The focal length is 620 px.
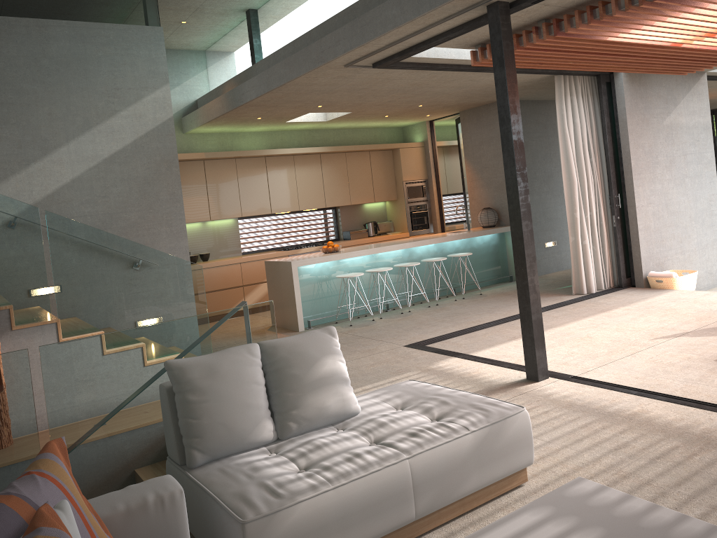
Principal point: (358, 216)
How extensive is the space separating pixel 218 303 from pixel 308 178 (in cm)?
264

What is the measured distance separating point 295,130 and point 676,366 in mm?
7585

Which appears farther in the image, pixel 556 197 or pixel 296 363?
pixel 556 197

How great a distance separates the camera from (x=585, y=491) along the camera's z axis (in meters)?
2.53

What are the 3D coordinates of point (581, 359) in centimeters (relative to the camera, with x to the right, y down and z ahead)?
(192, 123, 533)

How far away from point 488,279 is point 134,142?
5.72 meters

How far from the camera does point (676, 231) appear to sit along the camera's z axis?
8822mm

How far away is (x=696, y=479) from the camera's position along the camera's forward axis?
3025 mm

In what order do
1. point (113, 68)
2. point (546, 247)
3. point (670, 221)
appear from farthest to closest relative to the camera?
point (546, 247), point (670, 221), point (113, 68)

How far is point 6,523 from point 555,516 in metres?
1.87

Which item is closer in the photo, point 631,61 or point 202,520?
point 202,520

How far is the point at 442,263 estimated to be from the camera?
8.87m

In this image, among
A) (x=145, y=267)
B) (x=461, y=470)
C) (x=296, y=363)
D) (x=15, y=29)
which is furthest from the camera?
(x=15, y=29)

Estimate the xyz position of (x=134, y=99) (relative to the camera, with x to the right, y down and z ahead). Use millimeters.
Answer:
(-2480, -1307, 6859)

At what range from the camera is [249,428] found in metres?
2.98

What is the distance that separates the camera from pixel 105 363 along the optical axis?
3342 millimetres

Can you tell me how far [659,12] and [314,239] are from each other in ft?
24.2

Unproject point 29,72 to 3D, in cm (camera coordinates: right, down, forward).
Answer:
(-335, -147, 630)

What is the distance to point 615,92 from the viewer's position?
27.5 feet

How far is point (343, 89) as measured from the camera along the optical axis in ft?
25.0

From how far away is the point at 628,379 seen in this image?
4.68 metres

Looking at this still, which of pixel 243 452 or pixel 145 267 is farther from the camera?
pixel 145 267

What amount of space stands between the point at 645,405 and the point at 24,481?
3.65 m
